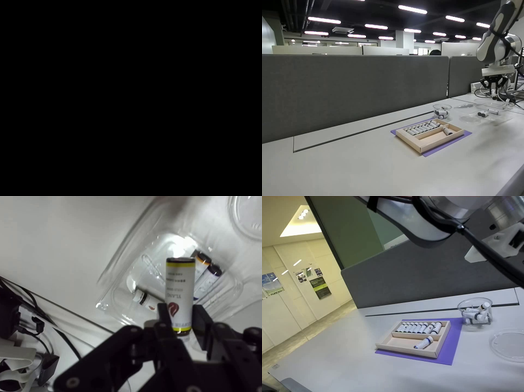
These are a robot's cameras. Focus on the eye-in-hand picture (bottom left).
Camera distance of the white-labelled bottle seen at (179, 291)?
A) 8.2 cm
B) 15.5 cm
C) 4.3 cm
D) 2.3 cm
B
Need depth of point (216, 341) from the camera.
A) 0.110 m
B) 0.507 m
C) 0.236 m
A
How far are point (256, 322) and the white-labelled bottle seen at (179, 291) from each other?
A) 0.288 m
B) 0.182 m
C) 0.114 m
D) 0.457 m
A
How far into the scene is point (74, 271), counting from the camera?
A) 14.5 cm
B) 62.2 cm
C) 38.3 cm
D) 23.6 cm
C
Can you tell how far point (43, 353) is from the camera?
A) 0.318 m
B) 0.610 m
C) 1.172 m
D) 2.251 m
B
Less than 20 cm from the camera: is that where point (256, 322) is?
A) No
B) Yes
A
